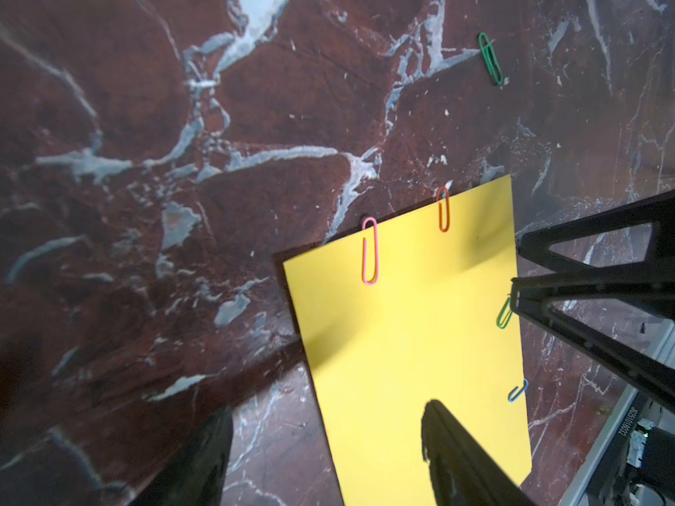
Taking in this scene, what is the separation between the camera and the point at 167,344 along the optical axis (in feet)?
0.292

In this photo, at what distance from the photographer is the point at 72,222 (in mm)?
74

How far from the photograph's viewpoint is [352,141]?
11.8 centimetres

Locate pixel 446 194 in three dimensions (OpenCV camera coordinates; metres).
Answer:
(0.057, -0.029, 0.151)

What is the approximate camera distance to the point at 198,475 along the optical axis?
68 mm

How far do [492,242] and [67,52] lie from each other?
0.198m

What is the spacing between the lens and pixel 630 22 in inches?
10.03

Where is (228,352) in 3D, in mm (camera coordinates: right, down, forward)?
(-39, 33, 100)

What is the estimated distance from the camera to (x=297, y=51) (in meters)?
0.102

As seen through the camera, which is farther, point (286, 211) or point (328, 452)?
point (328, 452)

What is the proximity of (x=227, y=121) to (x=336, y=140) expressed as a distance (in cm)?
4.2

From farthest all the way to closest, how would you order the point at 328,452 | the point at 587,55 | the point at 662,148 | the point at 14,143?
the point at 662,148, the point at 587,55, the point at 328,452, the point at 14,143

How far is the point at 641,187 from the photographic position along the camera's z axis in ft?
1.016

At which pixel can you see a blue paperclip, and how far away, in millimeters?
(516, 391), 208 millimeters

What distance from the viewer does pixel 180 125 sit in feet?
0.280

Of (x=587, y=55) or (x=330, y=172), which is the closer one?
(x=330, y=172)

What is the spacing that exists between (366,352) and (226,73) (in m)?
0.116

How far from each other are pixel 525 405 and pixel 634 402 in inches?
10.19
